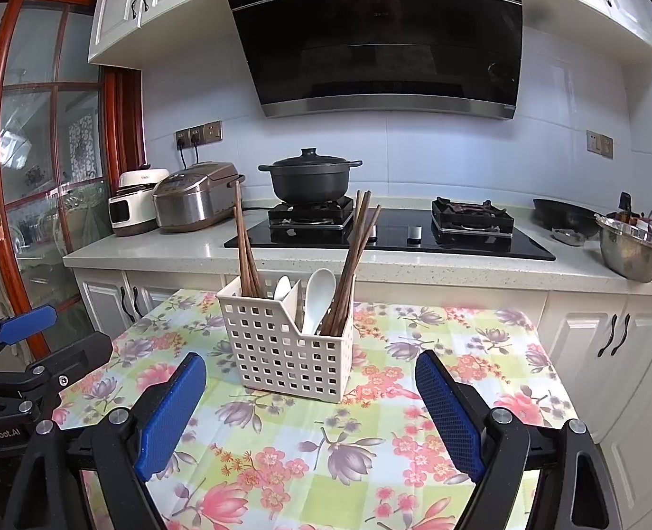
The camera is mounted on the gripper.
The nearer to the camera, of the glossy spoon at (320, 298) and point (125, 294), is the glossy spoon at (320, 298).
The distance from the camera to point (147, 202) comes out to 0.950m.
Measured in 3D, the distance from the glossy spoon at (320, 298) to point (405, 385) is 0.169m.
The camera is separated from point (211, 467) by 0.247m.
Point (261, 146) has a depth from the camera of 1.104m.
The estimated depth of point (474, 110) from the camera is 0.805m.
In camera coordinates, point (460, 139) has a depth of 0.933m.
The z-distance from the camera to point (405, 385) is 0.368m.
